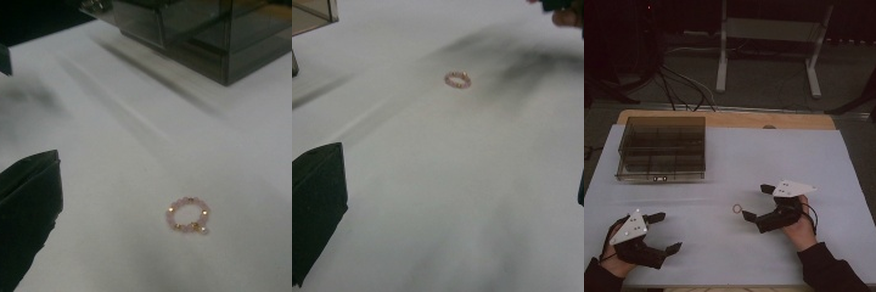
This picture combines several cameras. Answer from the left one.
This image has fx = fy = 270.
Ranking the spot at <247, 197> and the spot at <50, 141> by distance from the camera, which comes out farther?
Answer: That's the spot at <50, 141>.
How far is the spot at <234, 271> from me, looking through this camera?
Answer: The depth is 14.5 cm.
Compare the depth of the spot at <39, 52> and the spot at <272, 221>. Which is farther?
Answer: The spot at <39, 52> is further away.
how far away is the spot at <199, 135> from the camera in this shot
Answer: The depth is 22.8 cm.
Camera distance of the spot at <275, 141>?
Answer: Roughly 20.8 cm from the viewpoint.
